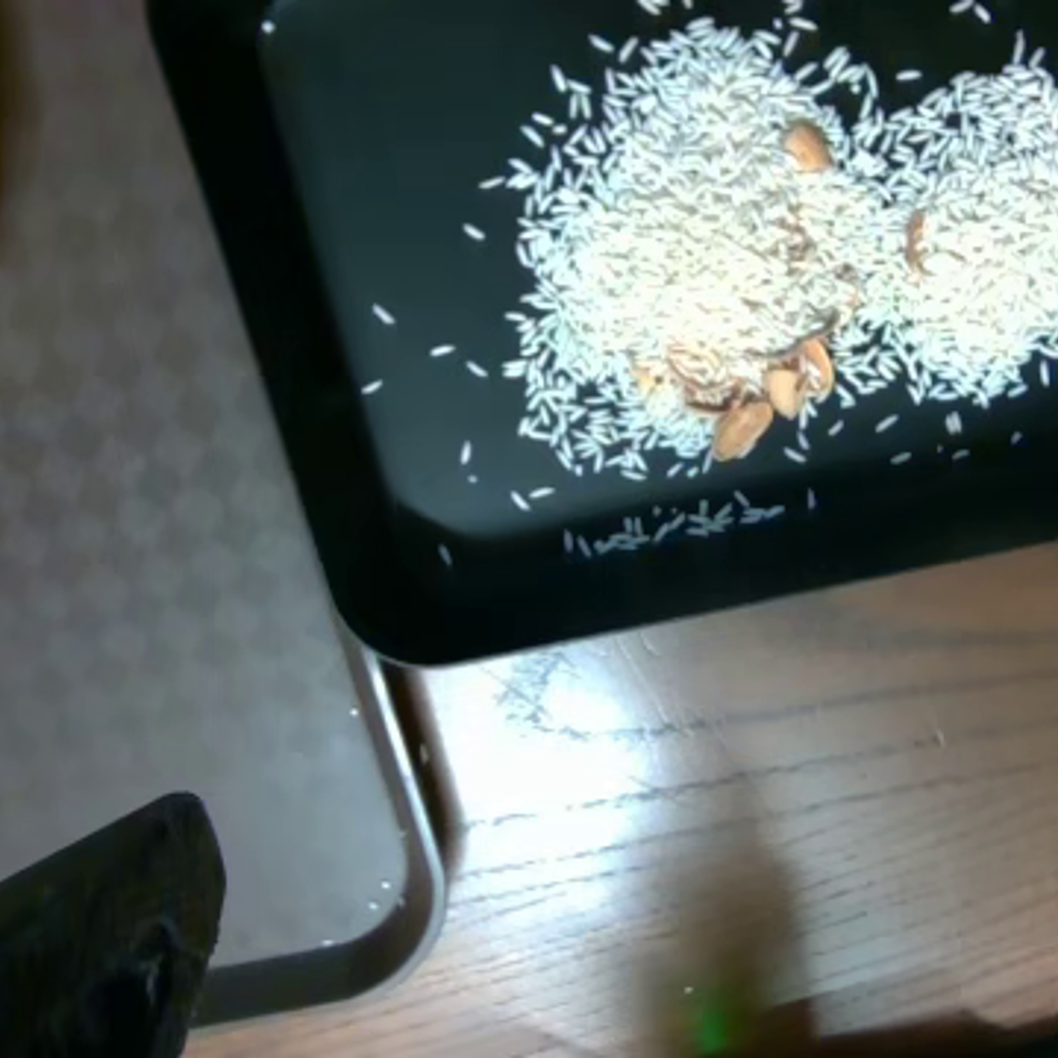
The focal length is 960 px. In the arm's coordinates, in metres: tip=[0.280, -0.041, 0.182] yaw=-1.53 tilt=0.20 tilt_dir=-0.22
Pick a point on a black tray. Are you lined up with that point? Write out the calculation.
Black tray: pixel (357, 104)
Going straight down, the gripper lands at: (640, 491)
Gap right in the picture ≈ -0.074 m
Gap up in the picture ≈ 0.105 m
Picture right, in the arm's axes = (cos(yaw), sin(yaw)) = (cos(-1.53), sin(-1.53)) = (0.041, -0.999)
Picture up, in the arm's axes = (-sin(yaw), cos(yaw)) = (0.999, 0.041)
Move = gap right × picture right + gap up × picture up = -0.074 × (0.041, -0.999) + 0.105 × (0.999, 0.041) = (0.102, 0.078) m
Goal = tip + move = (0.280, -0.041) + (0.102, 0.078) = (0.382, 0.037) m
Length of the move = √(0.102² + 0.078²) = 0.128 m
Lined up (within 0.02 m)? 0.128 ≥ 0.02, so no
